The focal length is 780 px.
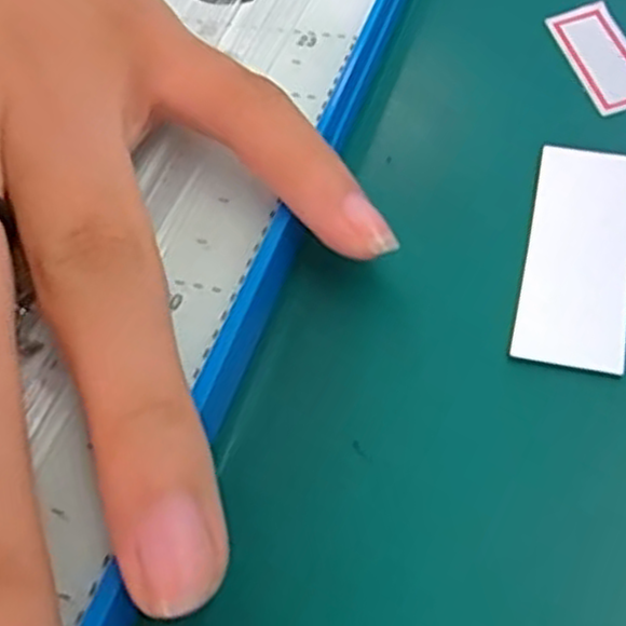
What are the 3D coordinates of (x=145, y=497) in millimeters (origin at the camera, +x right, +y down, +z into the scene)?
(-21, 23, 115)

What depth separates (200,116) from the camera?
14.8 centimetres

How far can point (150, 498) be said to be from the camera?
11.5cm

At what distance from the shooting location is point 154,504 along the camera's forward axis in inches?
4.52

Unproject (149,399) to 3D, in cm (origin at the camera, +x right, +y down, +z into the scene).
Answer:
(-2.2, 1.1, 12.0)

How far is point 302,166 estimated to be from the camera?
0.454 ft

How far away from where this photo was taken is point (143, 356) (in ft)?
0.408

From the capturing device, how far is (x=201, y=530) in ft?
0.376

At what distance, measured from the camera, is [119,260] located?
0.426ft

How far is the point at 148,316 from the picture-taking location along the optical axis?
12.8 cm

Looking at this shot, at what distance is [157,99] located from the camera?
0.152 metres

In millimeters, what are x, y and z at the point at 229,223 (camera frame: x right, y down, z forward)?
(-15, -18, 156)
